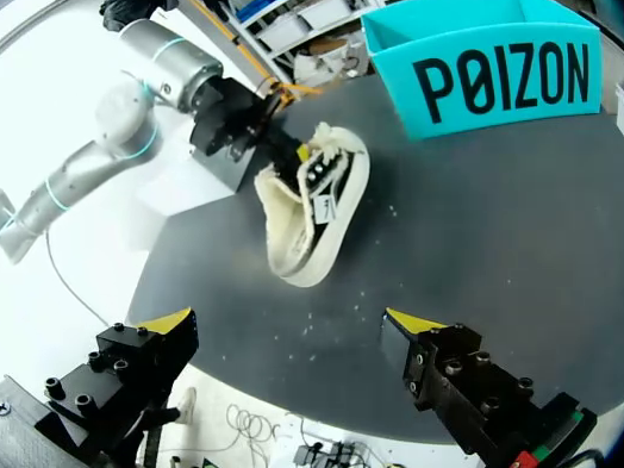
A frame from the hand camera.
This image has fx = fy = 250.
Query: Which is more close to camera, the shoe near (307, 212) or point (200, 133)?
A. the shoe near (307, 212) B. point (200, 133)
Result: B.
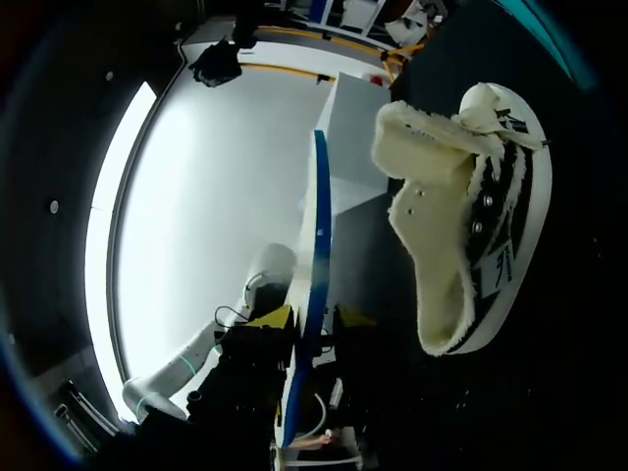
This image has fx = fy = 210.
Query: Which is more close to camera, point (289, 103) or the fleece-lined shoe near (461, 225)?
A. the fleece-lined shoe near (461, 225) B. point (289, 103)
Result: A.
